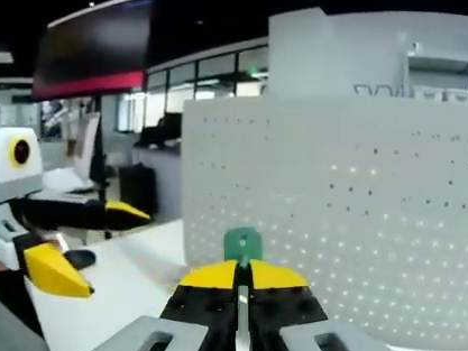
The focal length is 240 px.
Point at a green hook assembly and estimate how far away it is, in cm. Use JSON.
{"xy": [241, 245], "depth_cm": 14.0}
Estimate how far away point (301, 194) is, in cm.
31.2
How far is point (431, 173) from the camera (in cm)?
20.7
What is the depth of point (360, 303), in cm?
25.8
